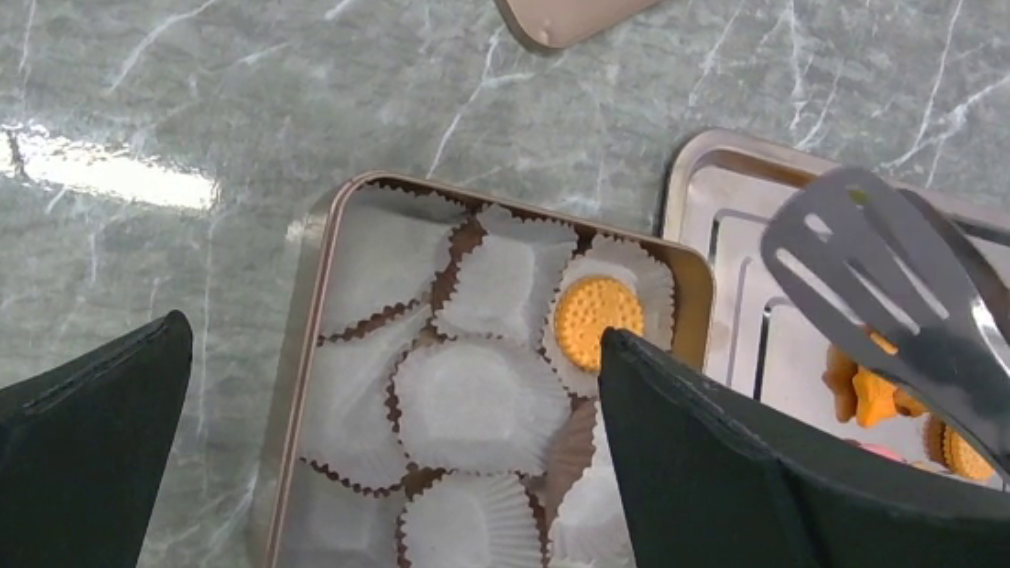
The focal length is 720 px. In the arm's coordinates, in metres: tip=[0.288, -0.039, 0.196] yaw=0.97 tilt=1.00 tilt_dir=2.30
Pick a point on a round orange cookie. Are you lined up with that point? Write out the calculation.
Round orange cookie: pixel (596, 305)
Going straight down, the gripper lands at: (266, 322)
Error right in the picture ≈ 0.161 m
Error up in the picture ≈ 0.009 m
Picture right, in the arm's axes = (cos(yaw), sin(yaw)) = (cos(0.97), sin(0.97)) = (0.565, 0.825)
Picture up, in the arm's axes = (-sin(yaw), cos(yaw)) = (-0.825, 0.565)
Move = error right × picture right + error up × picture up = 0.161 × (0.565, 0.825) + 0.009 × (-0.825, 0.565) = (0.084, 0.138) m
Goal = tip + move = (0.288, -0.039) + (0.084, 0.138) = (0.372, 0.099) m
Length of the move = √(0.084² + 0.138²) = 0.162 m
Lined up (within 0.02 m)? 0.162 ≥ 0.02, so no
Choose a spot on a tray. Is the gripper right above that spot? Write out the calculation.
Tray: pixel (730, 180)
Going straight down, the gripper lands at: (266, 322)
Error right in the picture ≈ 0.258 m
Error up in the picture ≈ 0.081 m
Picture right, in the arm's axes = (cos(yaw), sin(yaw)) = (cos(0.97), sin(0.97)) = (0.565, 0.825)
Picture up, in the arm's axes = (-sin(yaw), cos(yaw)) = (-0.825, 0.565)
Move = error right × picture right + error up × picture up = 0.258 × (0.565, 0.825) + 0.081 × (-0.825, 0.565) = (0.079, 0.259) m
Goal = tip + move = (0.288, -0.039) + (0.079, 0.259) = (0.367, 0.220) m
Length of the move = √(0.079² + 0.259²) = 0.271 m
Lined up (within 0.02 m)? 0.271 ≥ 0.02, so no
